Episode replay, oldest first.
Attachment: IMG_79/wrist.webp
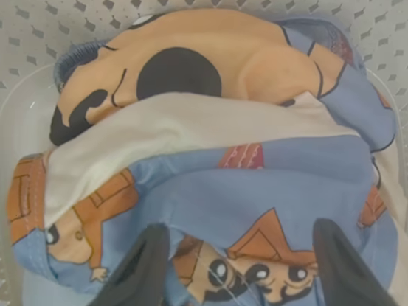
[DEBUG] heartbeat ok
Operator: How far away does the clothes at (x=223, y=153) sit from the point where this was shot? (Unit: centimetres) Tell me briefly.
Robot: Maybe 12.4 centimeters.
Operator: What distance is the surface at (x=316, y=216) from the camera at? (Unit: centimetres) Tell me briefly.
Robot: 12.1 centimeters.
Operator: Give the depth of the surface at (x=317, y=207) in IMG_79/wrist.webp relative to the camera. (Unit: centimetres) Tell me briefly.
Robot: The camera is 12.1 centimeters from the surface at (x=317, y=207) in IMG_79/wrist.webp.
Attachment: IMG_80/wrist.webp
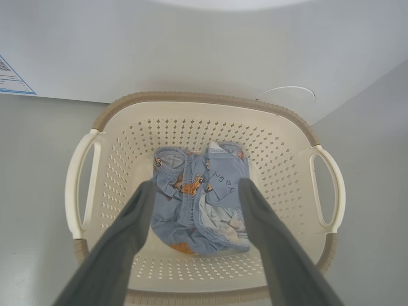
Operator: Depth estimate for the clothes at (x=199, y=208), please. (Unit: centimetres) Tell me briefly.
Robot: About 31.0 centimeters.
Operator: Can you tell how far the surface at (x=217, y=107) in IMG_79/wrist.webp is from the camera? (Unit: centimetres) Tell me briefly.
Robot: It's 13.4 centimeters away.
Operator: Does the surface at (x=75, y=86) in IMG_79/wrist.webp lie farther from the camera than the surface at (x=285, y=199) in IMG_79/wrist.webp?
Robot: yes
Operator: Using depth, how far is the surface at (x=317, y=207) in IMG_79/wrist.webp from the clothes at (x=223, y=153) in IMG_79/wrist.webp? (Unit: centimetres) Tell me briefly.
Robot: roughly 3.7 centimeters
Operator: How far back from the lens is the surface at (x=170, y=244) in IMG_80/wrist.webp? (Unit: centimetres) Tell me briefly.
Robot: About 31.7 centimeters.
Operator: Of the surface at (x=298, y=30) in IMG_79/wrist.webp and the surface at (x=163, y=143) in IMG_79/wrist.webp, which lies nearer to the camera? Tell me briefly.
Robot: Looks like the surface at (x=163, y=143) in IMG_79/wrist.webp.
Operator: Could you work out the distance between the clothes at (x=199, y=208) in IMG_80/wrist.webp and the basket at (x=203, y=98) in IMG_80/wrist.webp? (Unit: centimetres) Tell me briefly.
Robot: Best guess: 15.6 centimeters.
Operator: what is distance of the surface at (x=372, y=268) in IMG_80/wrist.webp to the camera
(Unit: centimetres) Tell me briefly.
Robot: About 38.1 centimeters.
